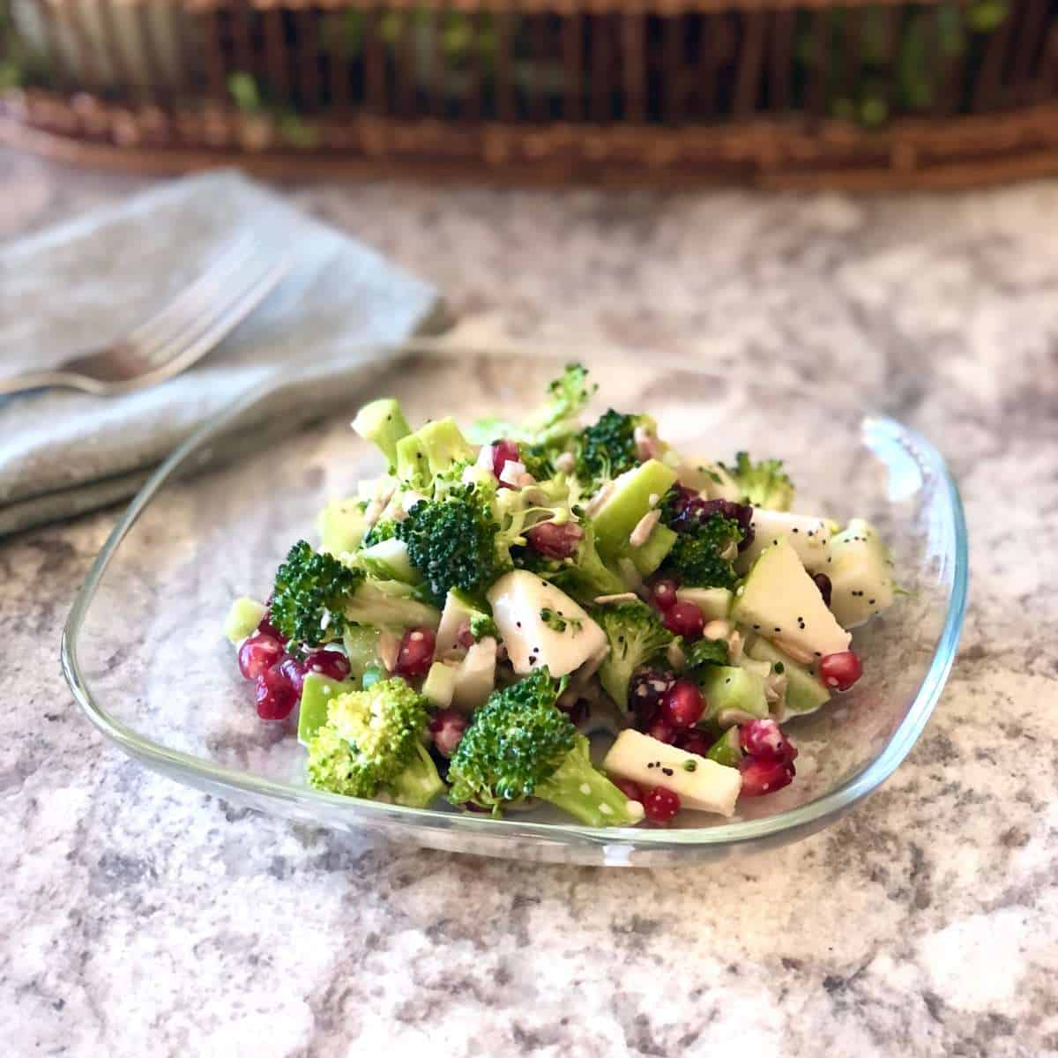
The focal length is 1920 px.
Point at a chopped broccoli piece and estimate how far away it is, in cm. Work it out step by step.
Location: (533, 757)
Endpoints: (470, 726), (641, 816)
Span in the image = sqrt((641 - 470)^2 + (816 - 726)^2) = 193 px
Actual span ≈ 4.0 cm
Depth = focal length * actual span / span in the image = 1920 * 4.0 / 193 = 39.8 cm
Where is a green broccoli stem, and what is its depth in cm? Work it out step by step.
Location: (587, 792)
Endpoints: (555, 771), (635, 823)
Span in the image = sqrt((635 - 555)^2 + (823 - 771)^2) = 95 px
Actual span ≈ 2.0 cm
Depth = focal length * actual span / span in the image = 1920 * 2.0 / 95 = 40.4 cm
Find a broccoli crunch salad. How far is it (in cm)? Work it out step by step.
Location: (557, 618)
Endpoints: (224, 629), (890, 602)
Span in the image = sqrt((890 - 224)^2 + (629 - 602)^2) = 667 px
Actual span ≈ 14.7 cm
Depth = focal length * actual span / span in the image = 1920 * 14.7 / 667 = 42.3 cm
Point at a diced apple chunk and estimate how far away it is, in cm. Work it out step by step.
Location: (674, 772)
Endpoints: (610, 748), (737, 797)
Span in the image = sqrt((737 - 610)^2 + (797 - 748)^2) = 136 px
Actual span ≈ 2.8 cm
Depth = focal length * actual span / span in the image = 1920 * 2.8 / 136 = 39.5 cm
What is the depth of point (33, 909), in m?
0.412
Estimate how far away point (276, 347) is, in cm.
56.9
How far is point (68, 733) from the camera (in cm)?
45.0
